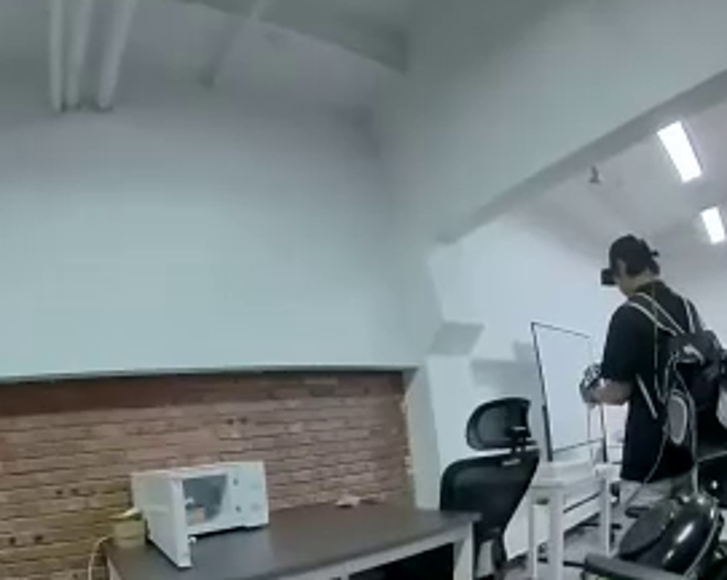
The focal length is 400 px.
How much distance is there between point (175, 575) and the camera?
2.330 ft

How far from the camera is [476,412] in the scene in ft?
5.026

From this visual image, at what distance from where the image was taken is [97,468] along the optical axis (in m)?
1.175

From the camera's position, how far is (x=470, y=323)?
2469 mm

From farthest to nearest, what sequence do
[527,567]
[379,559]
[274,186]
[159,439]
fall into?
[527,567], [274,186], [159,439], [379,559]

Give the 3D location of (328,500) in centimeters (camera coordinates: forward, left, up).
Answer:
(182.7, 10.8, -98.9)

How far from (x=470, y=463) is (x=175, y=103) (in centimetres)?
211.8

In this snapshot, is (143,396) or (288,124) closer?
(143,396)

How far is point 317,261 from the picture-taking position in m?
2.163

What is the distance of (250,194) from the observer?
205.4 cm

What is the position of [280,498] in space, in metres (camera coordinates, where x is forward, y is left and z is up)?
(1.656, 0.318, -0.914)

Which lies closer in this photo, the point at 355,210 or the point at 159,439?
the point at 159,439

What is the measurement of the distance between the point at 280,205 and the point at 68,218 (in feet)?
3.436

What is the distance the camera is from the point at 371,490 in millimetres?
2027

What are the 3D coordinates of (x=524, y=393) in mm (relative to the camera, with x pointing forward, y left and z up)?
(2999, -1153, -647)

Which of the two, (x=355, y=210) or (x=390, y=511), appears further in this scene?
(x=355, y=210)

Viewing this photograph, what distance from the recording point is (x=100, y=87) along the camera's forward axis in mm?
1623

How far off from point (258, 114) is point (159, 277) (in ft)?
4.132

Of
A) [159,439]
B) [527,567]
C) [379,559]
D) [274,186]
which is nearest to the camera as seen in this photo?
[379,559]

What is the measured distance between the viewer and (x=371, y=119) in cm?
289.9

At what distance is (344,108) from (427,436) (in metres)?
2.081

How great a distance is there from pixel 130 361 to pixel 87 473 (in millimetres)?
480

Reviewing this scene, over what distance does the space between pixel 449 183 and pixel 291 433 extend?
156.9 centimetres
